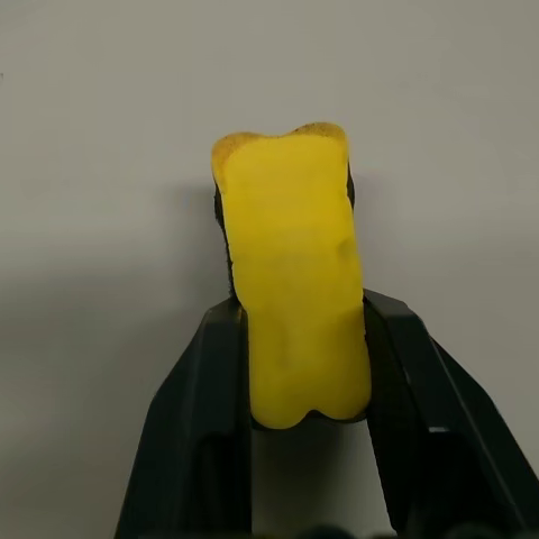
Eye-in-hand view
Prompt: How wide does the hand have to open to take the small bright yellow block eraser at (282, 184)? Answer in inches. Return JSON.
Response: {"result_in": 1.1}

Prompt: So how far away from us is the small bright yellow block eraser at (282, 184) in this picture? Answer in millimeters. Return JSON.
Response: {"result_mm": 97}

